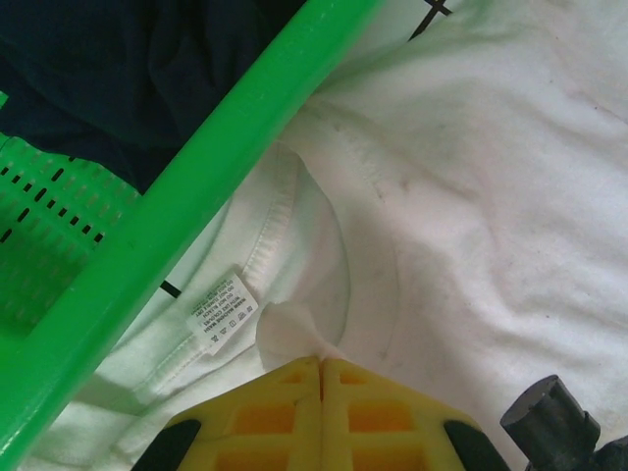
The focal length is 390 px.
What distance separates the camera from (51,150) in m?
0.167

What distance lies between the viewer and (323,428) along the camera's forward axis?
62 mm

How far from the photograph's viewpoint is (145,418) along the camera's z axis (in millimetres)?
172

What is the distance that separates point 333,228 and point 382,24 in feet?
0.365

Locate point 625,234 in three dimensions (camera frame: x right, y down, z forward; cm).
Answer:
(16.2, -0.2, 19.9)

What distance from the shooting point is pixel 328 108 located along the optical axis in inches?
7.62

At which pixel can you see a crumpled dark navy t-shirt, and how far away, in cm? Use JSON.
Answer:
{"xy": [128, 69], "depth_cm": 11.9}

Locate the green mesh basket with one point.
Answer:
[196,196]

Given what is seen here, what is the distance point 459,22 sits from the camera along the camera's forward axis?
0.205 m

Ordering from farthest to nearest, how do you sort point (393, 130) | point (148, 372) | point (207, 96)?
1. point (393, 130)
2. point (148, 372)
3. point (207, 96)

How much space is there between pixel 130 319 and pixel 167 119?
2.60 inches

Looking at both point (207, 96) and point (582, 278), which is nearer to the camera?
point (207, 96)

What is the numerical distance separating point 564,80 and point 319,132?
13.6 centimetres

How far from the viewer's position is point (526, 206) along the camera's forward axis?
196mm

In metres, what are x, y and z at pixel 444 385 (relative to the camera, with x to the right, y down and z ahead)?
(0.063, 0.070, 0.183)

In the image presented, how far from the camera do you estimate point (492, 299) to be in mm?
190

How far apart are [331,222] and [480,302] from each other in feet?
0.272

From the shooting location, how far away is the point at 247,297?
18.1cm

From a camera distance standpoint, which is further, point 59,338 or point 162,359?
point 162,359
